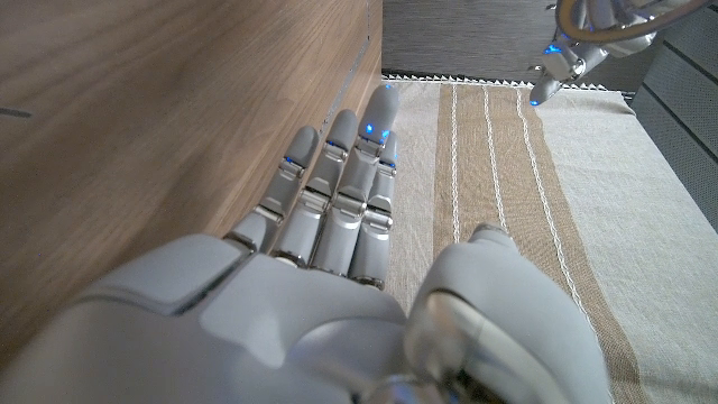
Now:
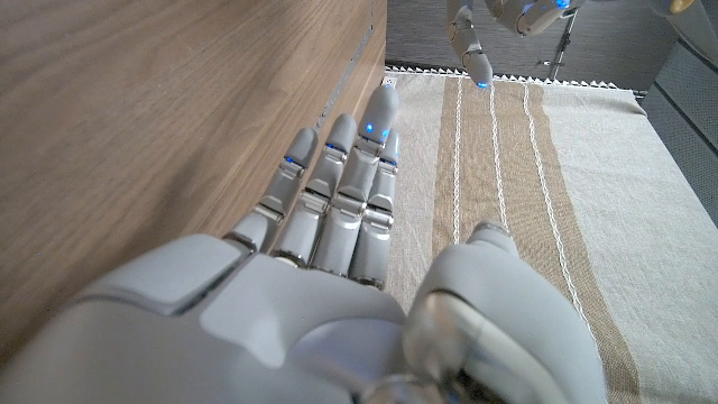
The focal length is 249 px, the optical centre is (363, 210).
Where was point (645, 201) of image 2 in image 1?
[638, 197]
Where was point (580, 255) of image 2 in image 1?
[577, 250]
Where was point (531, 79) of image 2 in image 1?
[523, 83]
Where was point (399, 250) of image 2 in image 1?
[401, 251]
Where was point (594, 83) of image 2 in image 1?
[583, 86]
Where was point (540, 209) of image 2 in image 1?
[536, 207]
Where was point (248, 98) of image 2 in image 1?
[260, 106]
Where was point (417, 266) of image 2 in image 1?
[420, 266]
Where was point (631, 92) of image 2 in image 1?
[619, 93]
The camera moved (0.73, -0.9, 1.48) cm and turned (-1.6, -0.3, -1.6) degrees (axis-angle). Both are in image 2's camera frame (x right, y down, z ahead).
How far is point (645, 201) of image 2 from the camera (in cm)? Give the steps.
Same point in image 1: (638, 197)
Lens distortion: small
Corrected for the turn = (638, 197) rotated by (1.6, 0.3, 1.6) degrees = (642, 198)
Parallax in x = 642 − 645 = -3 px, too small to triangulate
Depth by eye ≈ 58.5 cm
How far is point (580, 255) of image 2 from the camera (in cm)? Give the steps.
Same point in image 1: (577, 250)
Lens distortion: small
Corrected for the turn = (577, 250) rotated by (1.6, 0.3, 1.6) degrees = (577, 249)
Parallax in y = 249 − 255 = -6 px, too small to triangulate
Depth by eye ≈ 51.8 cm
